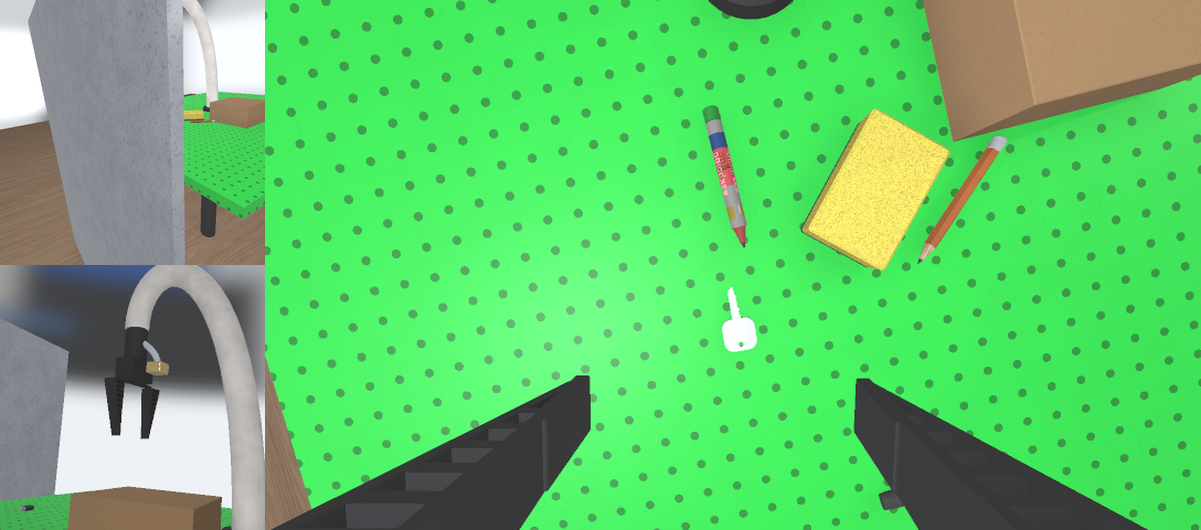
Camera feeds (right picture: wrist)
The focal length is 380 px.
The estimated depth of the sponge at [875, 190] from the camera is 0.270 m.
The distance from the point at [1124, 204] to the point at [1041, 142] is 0.085 m.
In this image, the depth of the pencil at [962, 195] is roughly 0.295 m.
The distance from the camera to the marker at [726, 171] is 0.289 m.
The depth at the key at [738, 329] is 0.306 m.
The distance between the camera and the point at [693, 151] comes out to 0.301 m.
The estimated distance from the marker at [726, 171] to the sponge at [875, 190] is 0.109 m.
